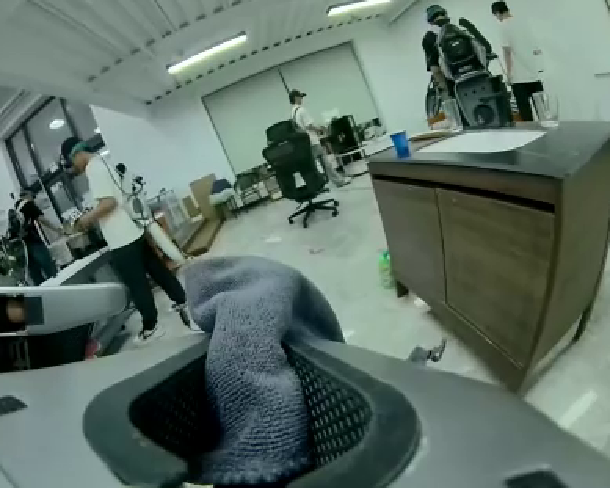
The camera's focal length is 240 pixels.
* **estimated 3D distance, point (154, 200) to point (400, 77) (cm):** 585
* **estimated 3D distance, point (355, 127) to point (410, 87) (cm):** 176
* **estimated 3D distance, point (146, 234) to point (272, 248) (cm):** 126
